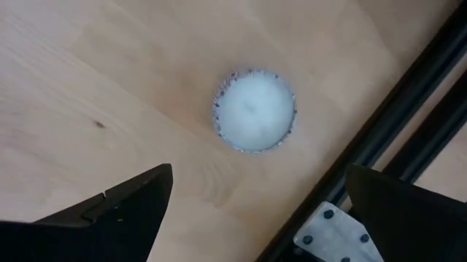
1. Is the white tealight at (255, 109) still farther away than 3 cm along the line the tool tip is pointing?
yep
2. In its own camera frame, must the tool tip rise or drop to point straight at the white tealight at (255, 109)?
up
